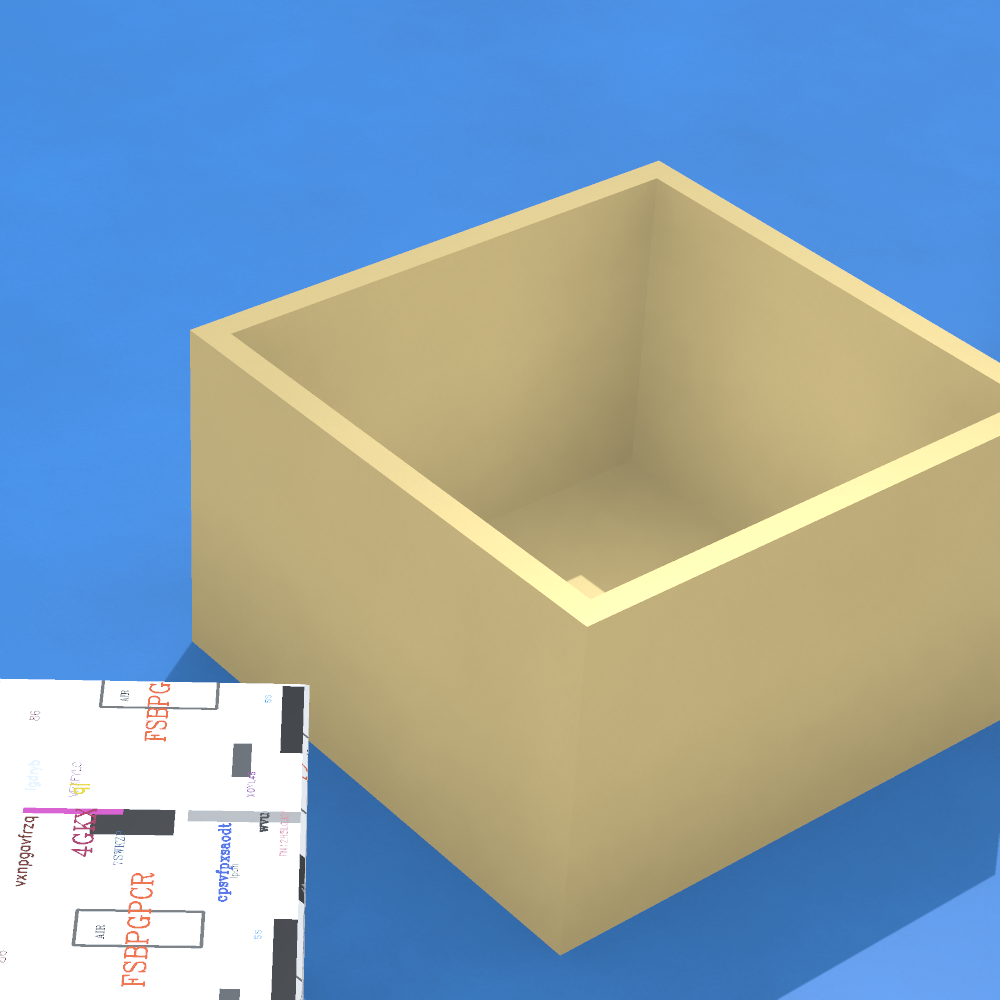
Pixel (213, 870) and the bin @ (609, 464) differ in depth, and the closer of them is pixel (213, 870).
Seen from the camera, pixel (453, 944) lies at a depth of 53 cm.
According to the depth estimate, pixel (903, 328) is 57 cm from the camera.
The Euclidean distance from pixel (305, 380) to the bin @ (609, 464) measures 9 cm.
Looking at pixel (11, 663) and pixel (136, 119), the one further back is pixel (136, 119).
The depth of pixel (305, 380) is 57 cm.
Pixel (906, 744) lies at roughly 57 cm from the camera.
